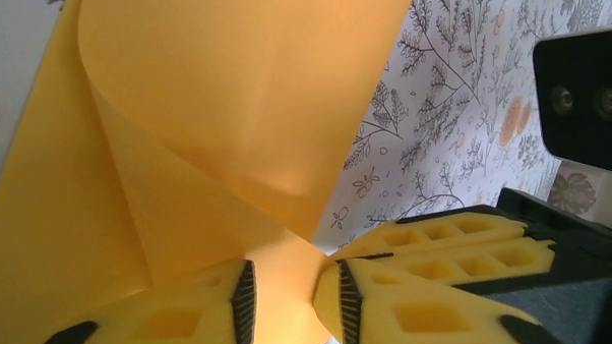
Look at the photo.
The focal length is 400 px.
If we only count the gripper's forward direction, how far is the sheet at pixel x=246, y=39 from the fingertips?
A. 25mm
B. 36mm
A. 25mm
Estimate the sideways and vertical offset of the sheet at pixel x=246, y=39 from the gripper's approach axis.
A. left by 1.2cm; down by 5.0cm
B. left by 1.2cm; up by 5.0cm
B. left by 1.2cm; up by 5.0cm
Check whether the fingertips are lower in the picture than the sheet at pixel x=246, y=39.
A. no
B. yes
B. yes
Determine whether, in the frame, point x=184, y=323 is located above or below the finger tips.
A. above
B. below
B. below
